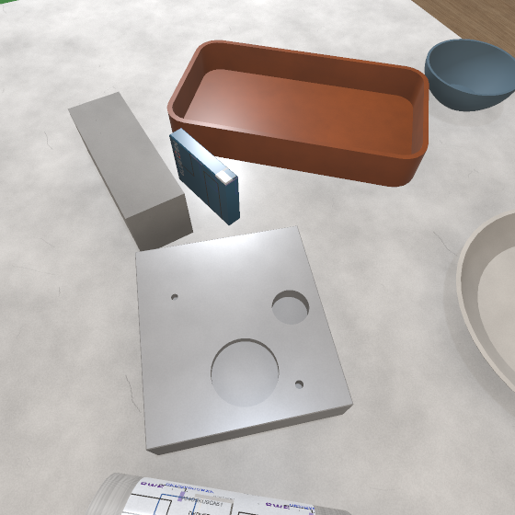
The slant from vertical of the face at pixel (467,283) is 49°.
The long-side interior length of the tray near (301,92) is 0.211 meters.
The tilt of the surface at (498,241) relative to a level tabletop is 37°.
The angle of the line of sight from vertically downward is 31°.
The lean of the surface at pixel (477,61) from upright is 29°.
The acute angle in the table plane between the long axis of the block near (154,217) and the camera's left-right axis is 59°.
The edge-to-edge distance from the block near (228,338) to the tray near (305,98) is 0.080 meters.
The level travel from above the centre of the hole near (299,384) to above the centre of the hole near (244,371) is 0.031 meters.
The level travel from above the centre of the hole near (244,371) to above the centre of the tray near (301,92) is 0.249 meters.
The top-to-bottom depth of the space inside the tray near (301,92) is 0.028 meters.
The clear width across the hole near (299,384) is 0.005 meters.
